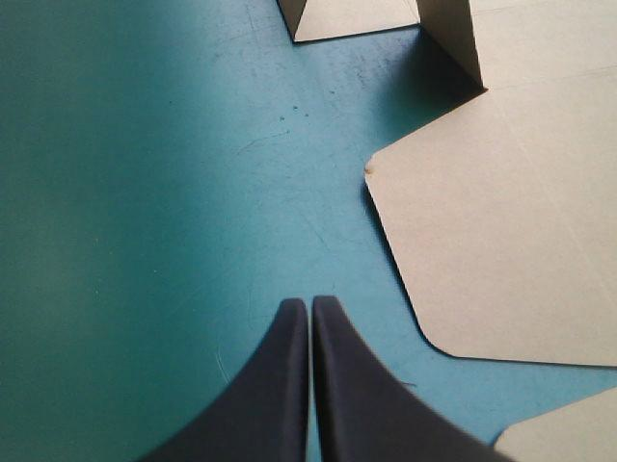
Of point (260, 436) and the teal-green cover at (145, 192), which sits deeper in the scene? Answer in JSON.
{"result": "teal-green cover at (145, 192)"}
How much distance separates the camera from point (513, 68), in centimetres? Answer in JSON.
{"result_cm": 36.3}
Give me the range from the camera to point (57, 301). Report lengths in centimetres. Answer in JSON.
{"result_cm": 24.9}
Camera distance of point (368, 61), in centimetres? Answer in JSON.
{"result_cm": 36.5}
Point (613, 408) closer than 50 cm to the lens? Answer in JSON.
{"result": true}
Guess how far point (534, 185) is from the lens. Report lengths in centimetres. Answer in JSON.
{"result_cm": 30.0}
